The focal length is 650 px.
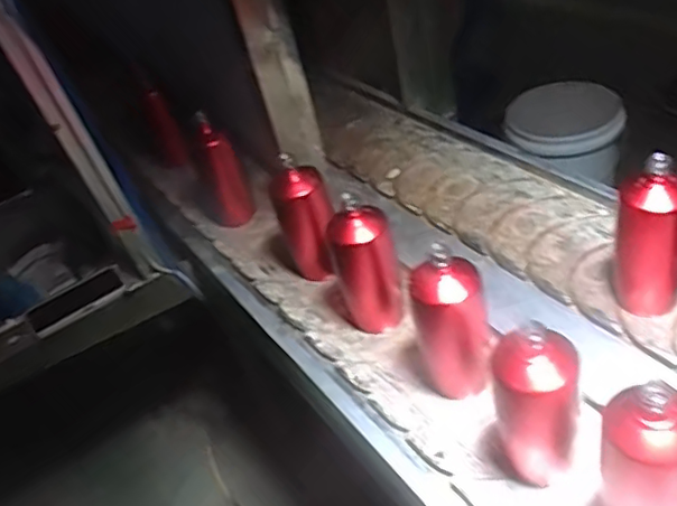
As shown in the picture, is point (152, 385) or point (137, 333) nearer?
point (137, 333)

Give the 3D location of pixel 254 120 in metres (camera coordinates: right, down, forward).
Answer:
(-0.149, -0.237, 1.167)

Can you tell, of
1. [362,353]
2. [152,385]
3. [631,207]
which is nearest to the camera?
[631,207]

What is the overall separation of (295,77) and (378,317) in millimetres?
465

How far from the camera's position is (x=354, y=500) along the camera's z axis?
4.737ft

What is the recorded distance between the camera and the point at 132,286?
1.14 m

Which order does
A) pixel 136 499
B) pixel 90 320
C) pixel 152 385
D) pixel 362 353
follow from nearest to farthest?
1. pixel 362 353
2. pixel 90 320
3. pixel 136 499
4. pixel 152 385

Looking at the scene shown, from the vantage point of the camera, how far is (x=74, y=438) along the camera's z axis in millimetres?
1766

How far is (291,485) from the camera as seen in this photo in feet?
5.01

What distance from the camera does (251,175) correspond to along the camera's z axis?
121.4cm

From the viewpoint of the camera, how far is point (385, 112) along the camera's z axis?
4.490ft

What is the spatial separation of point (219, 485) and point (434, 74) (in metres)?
1.10

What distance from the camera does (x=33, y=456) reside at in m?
1.71

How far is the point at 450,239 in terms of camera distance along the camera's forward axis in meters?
1.03

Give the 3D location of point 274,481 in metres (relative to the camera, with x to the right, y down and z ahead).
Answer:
(-0.153, 0.545, 1.557)

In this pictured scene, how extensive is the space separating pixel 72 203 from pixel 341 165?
681 millimetres

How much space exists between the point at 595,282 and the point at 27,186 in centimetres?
120.3

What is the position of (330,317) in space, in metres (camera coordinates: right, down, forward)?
(-0.013, 0.096, 0.973)

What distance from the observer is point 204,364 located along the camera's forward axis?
1.89 meters

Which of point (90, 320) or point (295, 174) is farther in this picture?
point (90, 320)

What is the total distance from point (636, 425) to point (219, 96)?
2.825 feet

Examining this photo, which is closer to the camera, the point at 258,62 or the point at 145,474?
the point at 258,62
